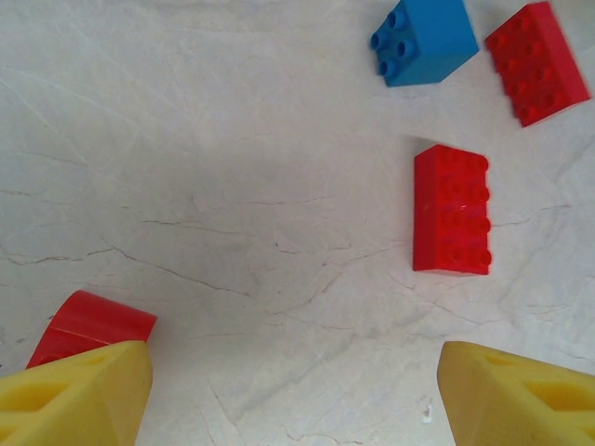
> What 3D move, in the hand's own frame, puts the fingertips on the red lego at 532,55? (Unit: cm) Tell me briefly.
Estimate: 13.9cm right, 6.9cm up and 16.3cm forward.
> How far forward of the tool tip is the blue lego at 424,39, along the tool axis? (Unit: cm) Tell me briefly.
13.0cm more.
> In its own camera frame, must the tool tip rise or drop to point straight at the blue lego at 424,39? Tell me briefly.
Up, in the camera frame.
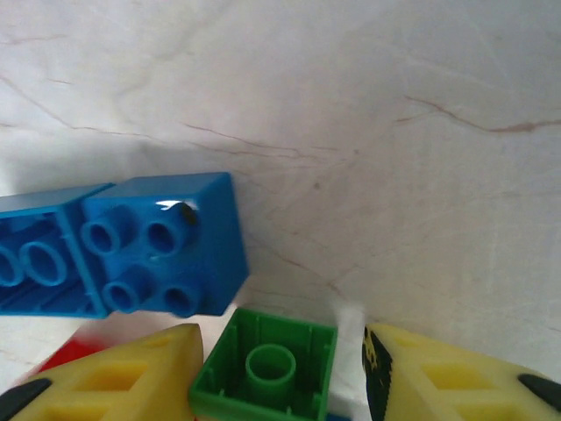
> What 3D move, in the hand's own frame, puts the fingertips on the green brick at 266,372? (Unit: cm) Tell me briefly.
Estimate: 0.4cm left, 0.9cm down and 0.3cm back.
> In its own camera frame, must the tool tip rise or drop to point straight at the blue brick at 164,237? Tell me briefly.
Up, in the camera frame.
